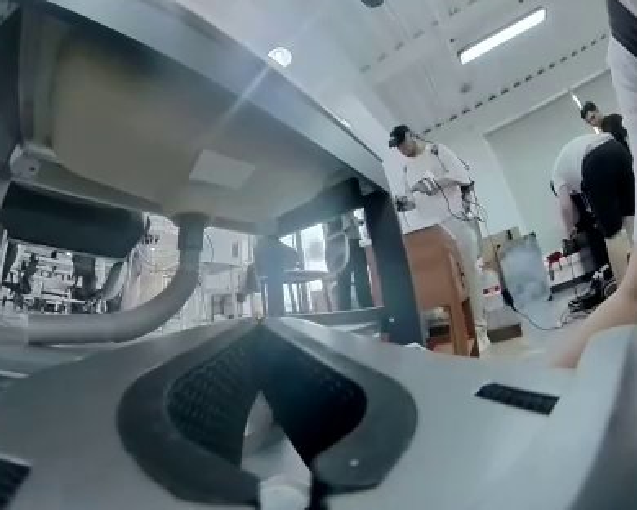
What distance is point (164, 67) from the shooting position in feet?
0.48

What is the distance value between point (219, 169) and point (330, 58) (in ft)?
7.88

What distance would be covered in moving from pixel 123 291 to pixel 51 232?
1.85 m

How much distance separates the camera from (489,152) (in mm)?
3320

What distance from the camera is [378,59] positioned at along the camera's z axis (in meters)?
2.22

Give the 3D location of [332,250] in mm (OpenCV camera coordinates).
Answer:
(154, -43, 2765)

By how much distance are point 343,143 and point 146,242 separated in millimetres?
2520

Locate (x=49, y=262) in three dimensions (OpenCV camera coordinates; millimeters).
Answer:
(-5270, 518, 3192)

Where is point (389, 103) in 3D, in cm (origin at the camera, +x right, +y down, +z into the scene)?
(106.2, -199.2, 295.1)

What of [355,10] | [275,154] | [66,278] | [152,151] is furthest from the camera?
[66,278]

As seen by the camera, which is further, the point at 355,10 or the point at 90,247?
the point at 355,10

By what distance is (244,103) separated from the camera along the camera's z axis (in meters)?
0.21

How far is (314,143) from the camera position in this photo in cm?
30.1

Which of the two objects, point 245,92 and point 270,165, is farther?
point 270,165

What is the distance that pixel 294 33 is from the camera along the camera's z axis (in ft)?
5.12

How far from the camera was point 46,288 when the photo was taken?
303.9 centimetres

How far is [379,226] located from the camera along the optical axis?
508mm

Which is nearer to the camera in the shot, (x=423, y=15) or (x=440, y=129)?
(x=423, y=15)

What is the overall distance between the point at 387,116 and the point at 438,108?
1036 mm

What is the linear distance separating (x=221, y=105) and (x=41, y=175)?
15.43 inches

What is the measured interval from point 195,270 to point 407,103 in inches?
146.63

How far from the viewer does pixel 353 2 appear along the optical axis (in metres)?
1.51

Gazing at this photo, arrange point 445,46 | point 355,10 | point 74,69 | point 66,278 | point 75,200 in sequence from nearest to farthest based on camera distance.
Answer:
point 74,69
point 75,200
point 355,10
point 445,46
point 66,278
